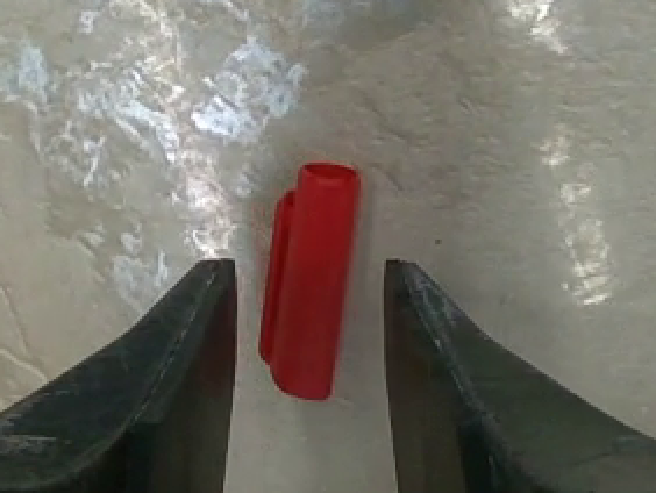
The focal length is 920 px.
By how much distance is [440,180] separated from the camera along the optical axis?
162mm

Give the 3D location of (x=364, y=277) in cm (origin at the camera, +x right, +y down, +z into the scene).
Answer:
(0.7, 0.5, 17.0)

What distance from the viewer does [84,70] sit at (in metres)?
0.160

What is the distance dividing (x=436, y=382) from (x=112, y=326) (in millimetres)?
97

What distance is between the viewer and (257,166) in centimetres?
16.4

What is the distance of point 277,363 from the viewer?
167 mm

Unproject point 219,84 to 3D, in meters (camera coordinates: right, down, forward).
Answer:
(-0.019, -0.029, 0.159)

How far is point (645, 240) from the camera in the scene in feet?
0.536

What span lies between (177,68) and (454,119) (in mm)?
49

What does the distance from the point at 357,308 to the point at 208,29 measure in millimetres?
58

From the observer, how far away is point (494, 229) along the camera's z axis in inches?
6.49

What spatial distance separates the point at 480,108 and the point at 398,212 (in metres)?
0.024

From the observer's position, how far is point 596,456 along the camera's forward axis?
71mm

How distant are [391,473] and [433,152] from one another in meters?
0.065

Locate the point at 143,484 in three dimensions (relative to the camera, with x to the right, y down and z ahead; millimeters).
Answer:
(-15, 19, 75)

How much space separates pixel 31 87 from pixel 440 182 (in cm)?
7.5

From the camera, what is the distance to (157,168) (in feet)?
0.542

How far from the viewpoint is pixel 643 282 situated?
0.545 ft
